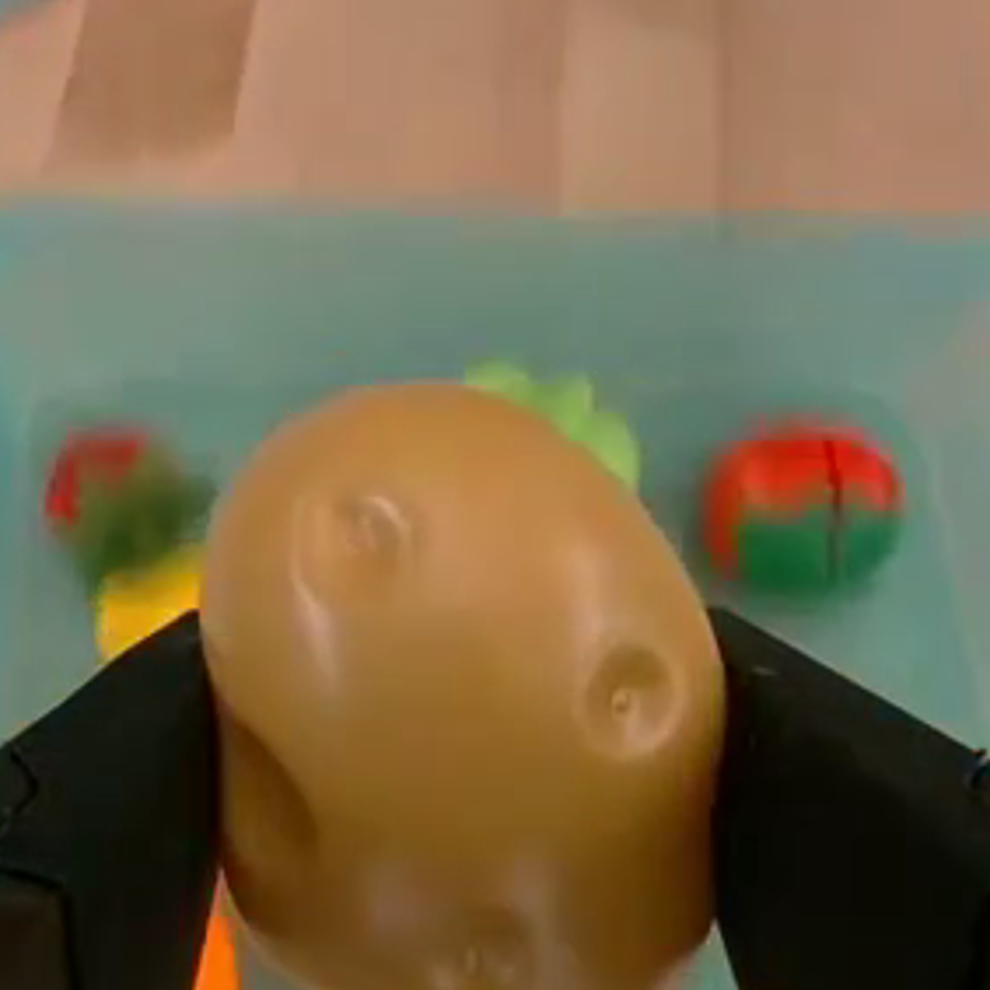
1. What does the tomato measure across? A rough figure will do.
4 cm
2. Can you tell how far the brown potato is from the camera? A rough figure will do.
8 cm
